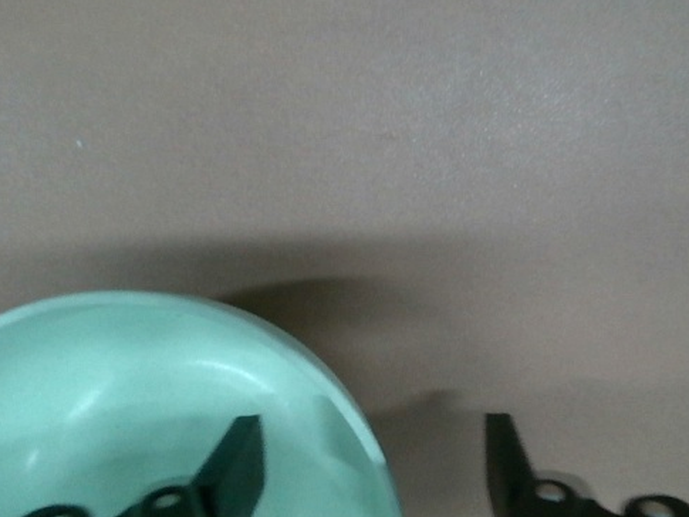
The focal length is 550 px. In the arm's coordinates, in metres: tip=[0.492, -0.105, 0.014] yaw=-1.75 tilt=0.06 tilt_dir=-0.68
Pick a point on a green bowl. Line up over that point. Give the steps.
Green bowl: pixel (95, 398)
Going straight down, the gripper lands at: (373, 438)
Error right in the picture ≈ -0.089 m
Error up in the picture ≈ 0.008 m
Picture right, in the arm's axes = (cos(yaw), sin(yaw)) = (cos(-1.75), sin(-1.75)) = (-0.178, -0.984)
Picture up, in the arm's axes = (-sin(yaw), cos(yaw)) = (0.984, -0.178)
Move = error right · picture right + error up · picture up = -0.089 · (-0.178, -0.984) + 0.008 · (0.984, -0.178) = (0.024, 0.086) m
Goal = tip + move = (0.492, -0.105) + (0.024, 0.086) = (0.516, -0.019) m
Length of the move = √(0.024² + 0.086²) = 0.089 m
Lined up before moving (within 0.02 m)? 0.089 ≥ 0.02, so no
